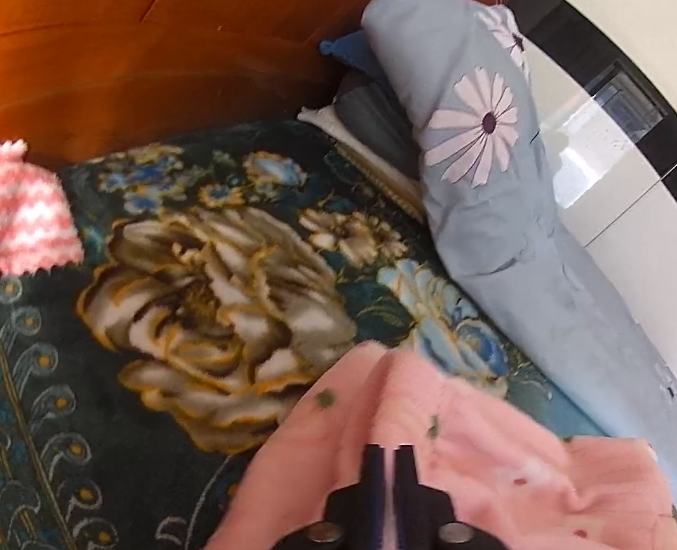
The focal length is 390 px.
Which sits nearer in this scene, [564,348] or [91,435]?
[91,435]

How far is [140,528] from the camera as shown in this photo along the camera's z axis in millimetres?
131

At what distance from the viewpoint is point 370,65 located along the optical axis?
459 millimetres

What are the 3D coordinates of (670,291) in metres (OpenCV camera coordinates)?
(1.624, -0.012, 1.416)

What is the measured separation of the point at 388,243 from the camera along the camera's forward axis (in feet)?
1.503

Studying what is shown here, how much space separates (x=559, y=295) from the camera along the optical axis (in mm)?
556

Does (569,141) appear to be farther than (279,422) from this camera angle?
Yes

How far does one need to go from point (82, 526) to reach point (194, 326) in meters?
0.137

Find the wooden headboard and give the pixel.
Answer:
(123, 20)

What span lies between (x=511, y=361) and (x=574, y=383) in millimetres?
125

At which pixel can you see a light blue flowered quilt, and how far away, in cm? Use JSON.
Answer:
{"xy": [505, 209], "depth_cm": 45.3}

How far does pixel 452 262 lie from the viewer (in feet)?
1.538

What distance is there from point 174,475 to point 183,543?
35mm

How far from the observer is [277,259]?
0.324 m

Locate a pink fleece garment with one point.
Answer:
(505, 470)

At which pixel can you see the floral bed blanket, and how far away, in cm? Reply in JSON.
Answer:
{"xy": [61, 413], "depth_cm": 14.6}

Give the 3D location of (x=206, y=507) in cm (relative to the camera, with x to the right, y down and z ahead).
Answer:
(-6.8, 10.9, 15.8)

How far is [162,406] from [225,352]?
58 mm

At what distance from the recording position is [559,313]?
50.2 centimetres

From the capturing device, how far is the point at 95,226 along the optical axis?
0.237m

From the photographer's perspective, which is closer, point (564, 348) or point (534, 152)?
point (564, 348)
